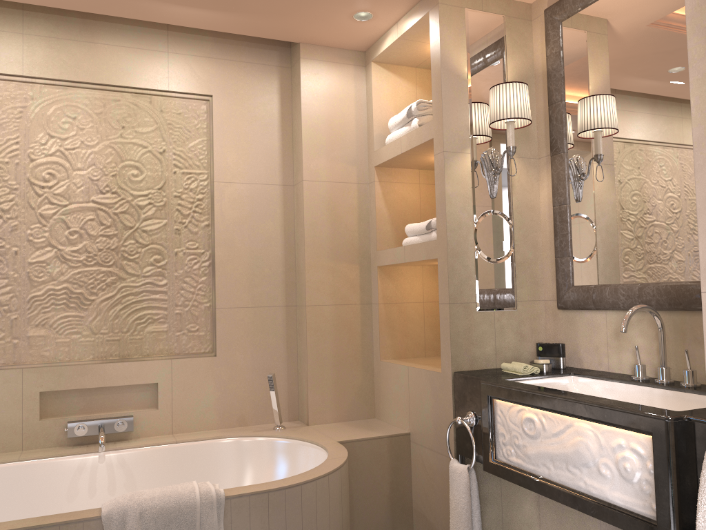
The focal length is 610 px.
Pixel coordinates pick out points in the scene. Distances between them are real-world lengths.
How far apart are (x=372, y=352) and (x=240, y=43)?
1765 mm

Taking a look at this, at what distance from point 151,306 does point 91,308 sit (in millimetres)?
268

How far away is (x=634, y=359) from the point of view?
228 centimetres

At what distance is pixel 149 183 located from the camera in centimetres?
300

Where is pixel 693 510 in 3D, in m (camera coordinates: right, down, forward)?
(0.84, 0.61, 1.51)

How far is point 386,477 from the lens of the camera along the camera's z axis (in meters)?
2.80

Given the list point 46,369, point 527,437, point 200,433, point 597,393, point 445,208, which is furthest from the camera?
point 200,433

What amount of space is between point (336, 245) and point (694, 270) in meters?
1.68

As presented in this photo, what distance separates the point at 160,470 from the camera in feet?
8.98

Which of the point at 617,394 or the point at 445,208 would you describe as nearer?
the point at 617,394

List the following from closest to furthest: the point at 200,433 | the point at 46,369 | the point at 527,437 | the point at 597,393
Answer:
the point at 527,437 < the point at 597,393 < the point at 46,369 < the point at 200,433

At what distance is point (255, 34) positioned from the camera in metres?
3.06

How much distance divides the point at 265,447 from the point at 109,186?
4.74 ft

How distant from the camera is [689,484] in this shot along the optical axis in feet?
5.00

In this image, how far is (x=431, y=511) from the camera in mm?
2684

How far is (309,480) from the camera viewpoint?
84.8 inches

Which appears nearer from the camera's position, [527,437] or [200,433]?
[527,437]

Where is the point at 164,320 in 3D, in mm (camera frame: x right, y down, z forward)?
(-923, 272, 2992)

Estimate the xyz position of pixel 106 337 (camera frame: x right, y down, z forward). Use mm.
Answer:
(-1163, 343, 2885)

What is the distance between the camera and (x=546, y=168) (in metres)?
2.72

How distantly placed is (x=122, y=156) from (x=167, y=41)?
0.63 m

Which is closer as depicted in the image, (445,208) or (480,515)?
(480,515)

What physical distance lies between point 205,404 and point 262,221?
0.96 m
